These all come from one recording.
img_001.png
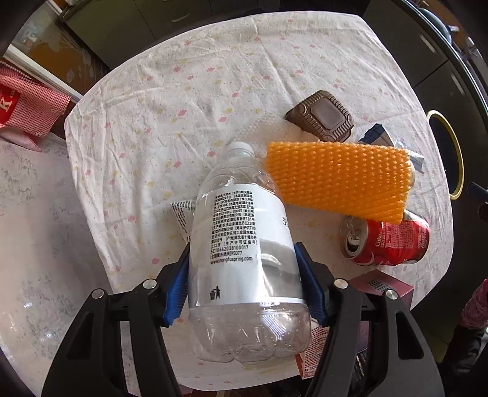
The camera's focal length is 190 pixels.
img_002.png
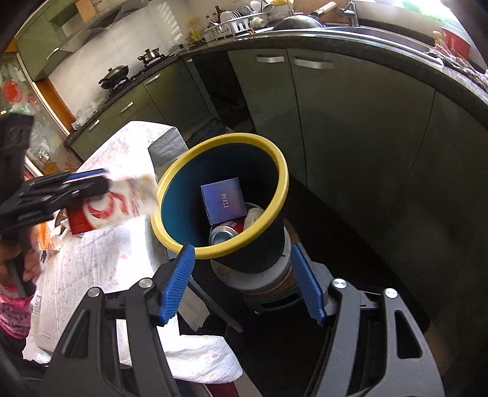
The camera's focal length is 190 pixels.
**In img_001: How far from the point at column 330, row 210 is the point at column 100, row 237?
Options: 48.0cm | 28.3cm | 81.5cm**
28.3cm

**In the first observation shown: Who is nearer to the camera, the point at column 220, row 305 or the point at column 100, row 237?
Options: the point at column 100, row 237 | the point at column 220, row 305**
the point at column 220, row 305

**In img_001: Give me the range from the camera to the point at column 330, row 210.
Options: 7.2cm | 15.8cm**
15.8cm

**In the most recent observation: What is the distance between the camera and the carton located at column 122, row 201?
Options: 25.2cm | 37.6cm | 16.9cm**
16.9cm

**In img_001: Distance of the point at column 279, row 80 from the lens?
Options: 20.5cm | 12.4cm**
20.5cm

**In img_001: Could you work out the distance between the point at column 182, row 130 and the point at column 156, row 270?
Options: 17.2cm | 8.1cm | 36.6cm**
17.2cm

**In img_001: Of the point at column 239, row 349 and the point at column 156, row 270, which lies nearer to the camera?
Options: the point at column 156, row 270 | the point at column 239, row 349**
the point at column 239, row 349

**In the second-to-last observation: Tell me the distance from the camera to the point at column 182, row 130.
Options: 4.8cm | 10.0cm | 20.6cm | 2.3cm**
20.6cm

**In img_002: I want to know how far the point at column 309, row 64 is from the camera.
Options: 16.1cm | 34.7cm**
34.7cm

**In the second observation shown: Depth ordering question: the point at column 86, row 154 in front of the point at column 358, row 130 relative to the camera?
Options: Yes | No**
No

